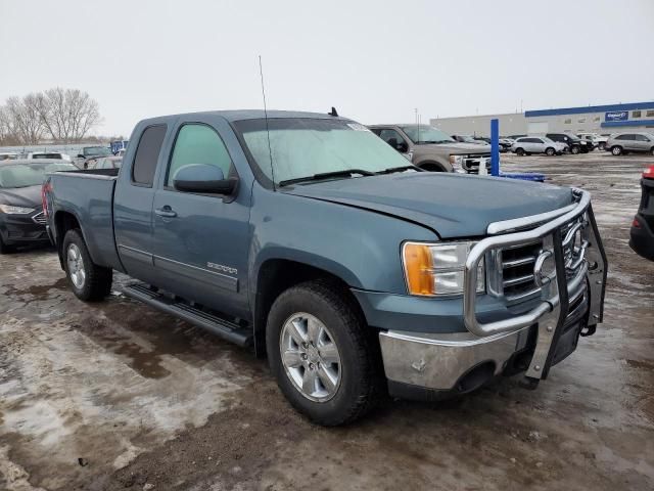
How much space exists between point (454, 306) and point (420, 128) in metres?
10.6

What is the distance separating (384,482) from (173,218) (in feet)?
7.75

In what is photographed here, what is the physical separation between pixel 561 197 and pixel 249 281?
1940 millimetres

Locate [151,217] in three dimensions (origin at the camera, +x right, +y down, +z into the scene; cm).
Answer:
(-136, -22, 418)

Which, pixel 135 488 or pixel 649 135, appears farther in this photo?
pixel 649 135

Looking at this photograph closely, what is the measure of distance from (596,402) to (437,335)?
58.7 inches

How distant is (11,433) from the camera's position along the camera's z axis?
3152 millimetres

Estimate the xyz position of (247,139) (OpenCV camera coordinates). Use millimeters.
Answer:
(-536, -716, 3633)

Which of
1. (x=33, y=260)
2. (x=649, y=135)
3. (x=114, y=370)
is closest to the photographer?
(x=114, y=370)

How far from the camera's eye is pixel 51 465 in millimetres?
2818

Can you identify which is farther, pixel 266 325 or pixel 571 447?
pixel 266 325

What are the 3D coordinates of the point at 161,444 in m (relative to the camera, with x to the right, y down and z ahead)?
(-0.91, 1.10, 2.97)

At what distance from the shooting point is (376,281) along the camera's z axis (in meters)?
2.62

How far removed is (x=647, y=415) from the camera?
3.14 meters

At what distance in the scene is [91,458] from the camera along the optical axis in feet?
9.39

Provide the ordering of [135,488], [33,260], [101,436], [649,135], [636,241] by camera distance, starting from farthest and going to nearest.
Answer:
[649,135] → [33,260] → [636,241] → [101,436] → [135,488]

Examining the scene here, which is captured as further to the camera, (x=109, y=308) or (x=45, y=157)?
(x=45, y=157)

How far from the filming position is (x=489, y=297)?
8.48ft

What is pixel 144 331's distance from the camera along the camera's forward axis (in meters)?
4.82

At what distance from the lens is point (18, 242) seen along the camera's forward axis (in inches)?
335

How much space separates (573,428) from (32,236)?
820 centimetres

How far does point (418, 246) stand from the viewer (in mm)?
2541

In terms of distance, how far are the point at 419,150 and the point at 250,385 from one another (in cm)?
895
